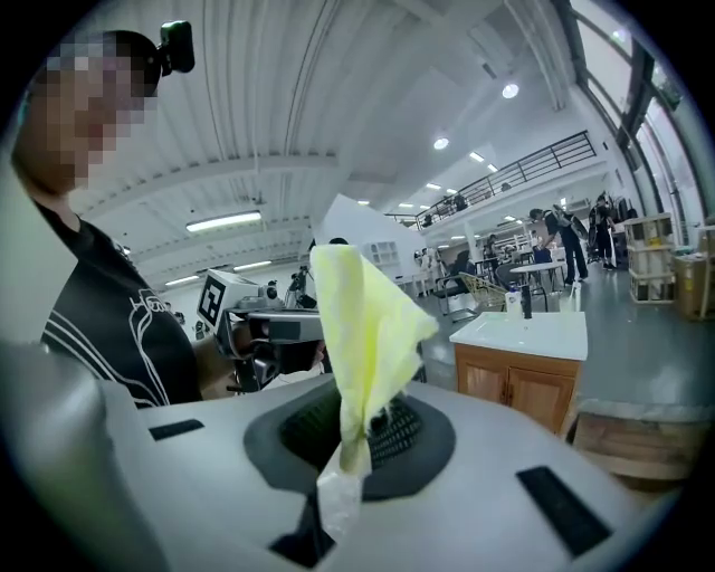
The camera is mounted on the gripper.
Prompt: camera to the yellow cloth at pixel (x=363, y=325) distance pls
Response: 9.3 cm

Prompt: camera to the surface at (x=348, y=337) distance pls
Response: 8.8 cm

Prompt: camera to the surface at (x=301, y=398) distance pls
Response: 7.0 cm

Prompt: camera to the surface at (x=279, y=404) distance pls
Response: 6.1 cm

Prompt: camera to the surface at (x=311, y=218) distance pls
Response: 363.2 cm

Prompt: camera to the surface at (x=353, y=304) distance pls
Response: 9.2 cm

